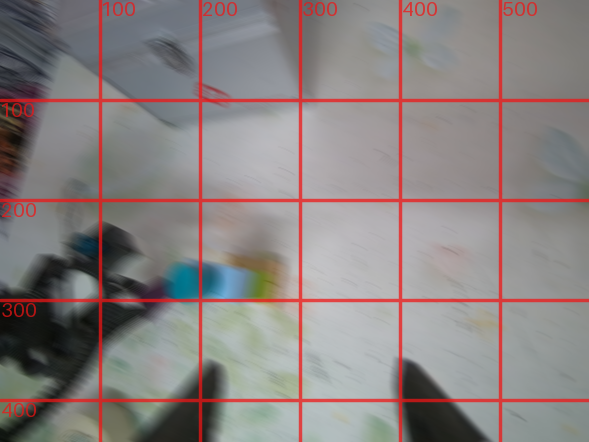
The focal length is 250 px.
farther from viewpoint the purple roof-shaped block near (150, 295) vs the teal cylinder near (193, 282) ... The purple roof-shaped block
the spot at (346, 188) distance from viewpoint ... 12.0 inches
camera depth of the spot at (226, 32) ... 10.2 inches
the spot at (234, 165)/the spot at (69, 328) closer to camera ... The spot at (69, 328)
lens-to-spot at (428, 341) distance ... 9.4 inches
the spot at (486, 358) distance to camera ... 8.6 inches
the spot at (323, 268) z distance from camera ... 11.6 inches
